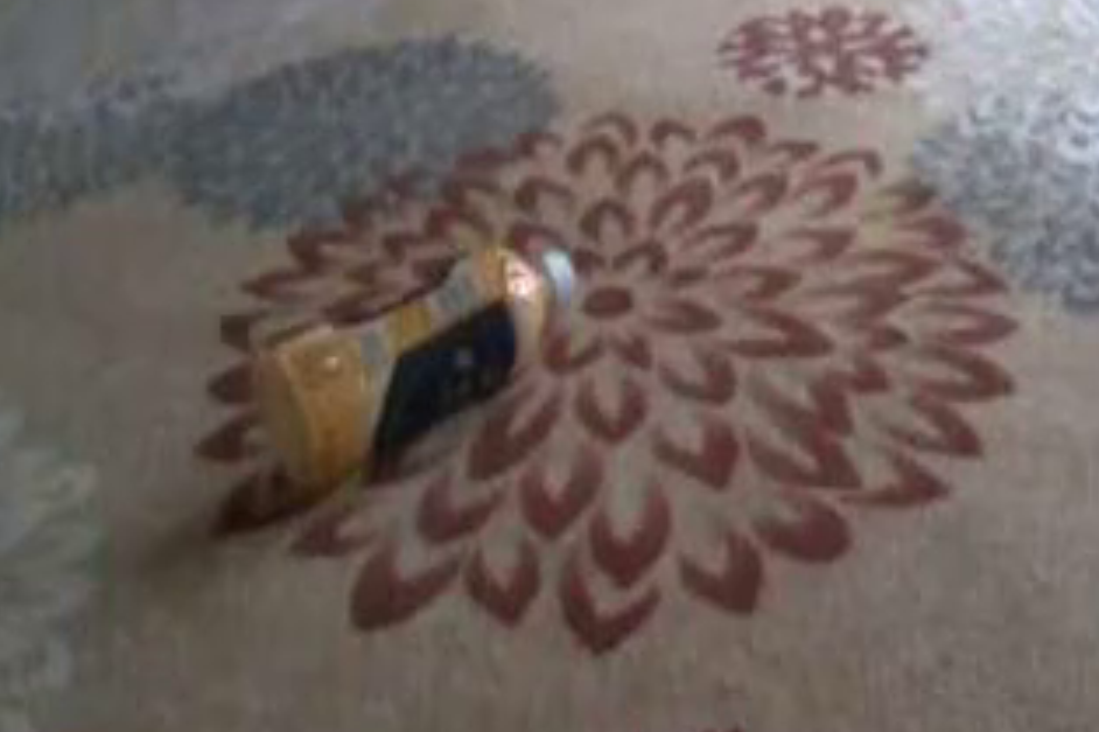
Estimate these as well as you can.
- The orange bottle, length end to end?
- 215 mm
